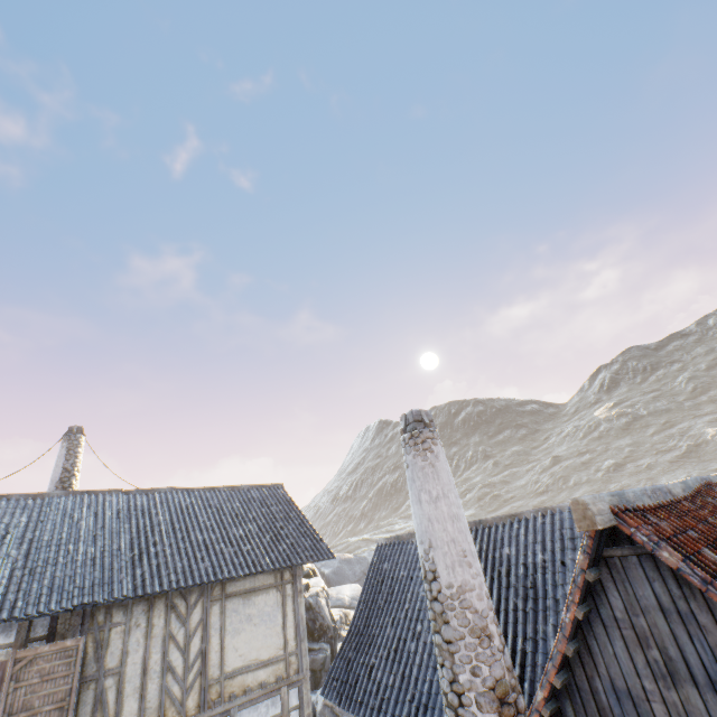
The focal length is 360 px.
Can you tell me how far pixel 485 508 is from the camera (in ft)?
196

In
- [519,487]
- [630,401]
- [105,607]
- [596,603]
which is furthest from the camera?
[630,401]

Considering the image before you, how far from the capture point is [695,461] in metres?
45.6

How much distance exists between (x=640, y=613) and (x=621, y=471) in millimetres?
59909

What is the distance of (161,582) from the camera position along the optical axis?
898cm

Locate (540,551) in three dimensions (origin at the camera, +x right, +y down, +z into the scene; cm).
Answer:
(348, 369, 685)

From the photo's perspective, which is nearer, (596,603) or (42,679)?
(596,603)

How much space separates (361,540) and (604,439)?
155ft

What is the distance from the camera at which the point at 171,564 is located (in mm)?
9664

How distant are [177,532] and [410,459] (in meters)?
8.46

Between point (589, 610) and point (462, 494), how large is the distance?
7357 cm

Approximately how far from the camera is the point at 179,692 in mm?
8578

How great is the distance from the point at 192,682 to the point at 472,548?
27.0 ft

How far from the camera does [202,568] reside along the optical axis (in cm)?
973

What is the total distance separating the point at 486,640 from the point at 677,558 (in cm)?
285

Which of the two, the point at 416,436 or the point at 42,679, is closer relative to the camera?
the point at 416,436

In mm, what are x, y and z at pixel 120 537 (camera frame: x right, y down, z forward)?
(-6635, 4980, 9992)

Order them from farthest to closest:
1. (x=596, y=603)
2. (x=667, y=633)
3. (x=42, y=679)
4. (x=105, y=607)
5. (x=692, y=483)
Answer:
(x=105, y=607) → (x=42, y=679) → (x=692, y=483) → (x=596, y=603) → (x=667, y=633)

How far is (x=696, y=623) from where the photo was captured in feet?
11.6

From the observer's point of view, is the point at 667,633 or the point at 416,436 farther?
the point at 416,436

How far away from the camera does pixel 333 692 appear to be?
810 cm

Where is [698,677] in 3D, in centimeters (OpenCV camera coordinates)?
(329, 308, 347)

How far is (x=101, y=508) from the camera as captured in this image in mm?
11008
